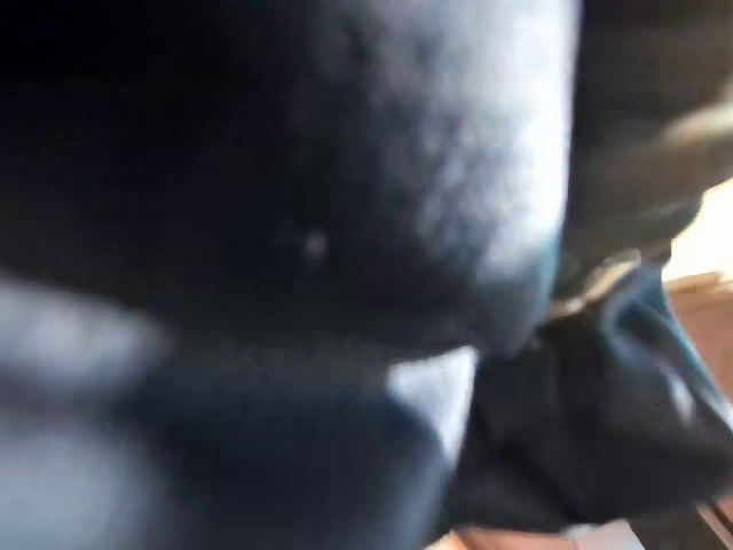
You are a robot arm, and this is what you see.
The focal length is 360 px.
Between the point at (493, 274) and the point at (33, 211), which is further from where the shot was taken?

The point at (493, 274) is further away.

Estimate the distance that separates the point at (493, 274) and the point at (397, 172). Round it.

approx 1in

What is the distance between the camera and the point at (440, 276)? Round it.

Its depth is about 2in.

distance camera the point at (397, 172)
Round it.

Close to 2in.

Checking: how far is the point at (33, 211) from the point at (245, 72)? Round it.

approx 1in

